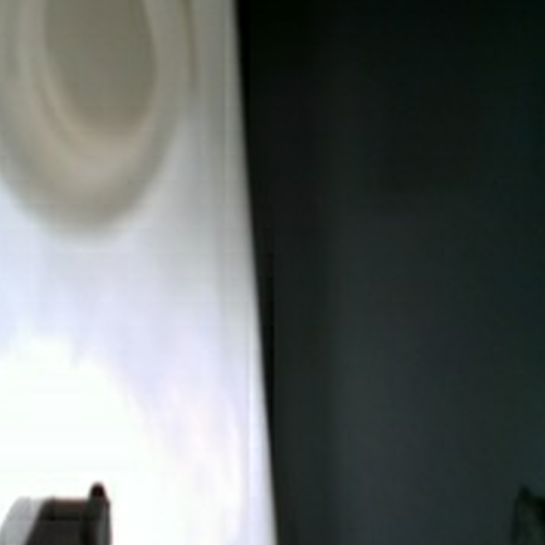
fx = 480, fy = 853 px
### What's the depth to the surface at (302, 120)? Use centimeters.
11.7 centimeters

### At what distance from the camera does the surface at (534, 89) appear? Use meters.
0.120 meters

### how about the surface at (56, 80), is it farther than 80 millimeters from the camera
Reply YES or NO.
YES

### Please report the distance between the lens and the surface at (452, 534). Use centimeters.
14.4 centimeters

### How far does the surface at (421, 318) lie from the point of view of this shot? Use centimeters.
13.0 centimeters

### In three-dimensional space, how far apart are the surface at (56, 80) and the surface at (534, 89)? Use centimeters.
11.4 centimeters

